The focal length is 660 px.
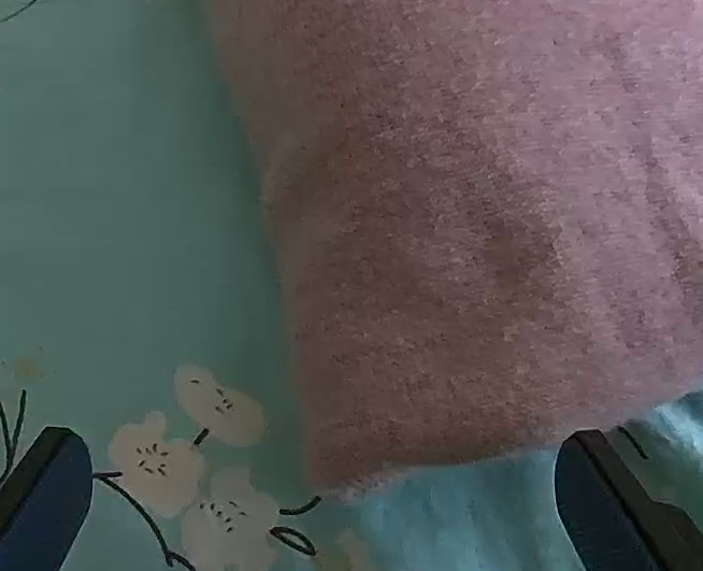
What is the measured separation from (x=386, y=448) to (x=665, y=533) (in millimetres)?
65

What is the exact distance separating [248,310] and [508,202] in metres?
0.086

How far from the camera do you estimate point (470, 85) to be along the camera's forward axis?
155 millimetres

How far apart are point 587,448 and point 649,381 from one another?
0.149ft

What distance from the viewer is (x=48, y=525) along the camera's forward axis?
91 millimetres

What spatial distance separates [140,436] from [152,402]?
10 mm

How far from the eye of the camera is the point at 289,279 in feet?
0.530

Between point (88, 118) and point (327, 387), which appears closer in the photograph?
point (327, 387)

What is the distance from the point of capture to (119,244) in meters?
0.207

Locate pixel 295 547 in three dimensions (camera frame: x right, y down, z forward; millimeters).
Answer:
(-14, 67, 159)

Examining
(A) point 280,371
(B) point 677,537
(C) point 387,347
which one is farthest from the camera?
(A) point 280,371

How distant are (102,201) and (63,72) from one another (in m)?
0.078

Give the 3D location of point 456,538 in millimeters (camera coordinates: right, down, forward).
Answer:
(27, 64, 158)

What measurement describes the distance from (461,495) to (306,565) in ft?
0.141

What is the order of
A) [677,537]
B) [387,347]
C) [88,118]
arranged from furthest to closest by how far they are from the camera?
[88,118] > [387,347] > [677,537]

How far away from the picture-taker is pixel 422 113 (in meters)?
0.153

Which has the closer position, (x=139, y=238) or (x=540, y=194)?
(x=540, y=194)

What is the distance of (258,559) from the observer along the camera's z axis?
158 mm

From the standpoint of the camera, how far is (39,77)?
25.0 cm

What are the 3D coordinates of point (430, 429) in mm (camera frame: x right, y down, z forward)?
(16, 30, 134)

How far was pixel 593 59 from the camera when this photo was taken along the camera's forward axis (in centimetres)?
16.2

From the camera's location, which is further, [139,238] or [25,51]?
[25,51]

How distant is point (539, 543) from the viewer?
156mm
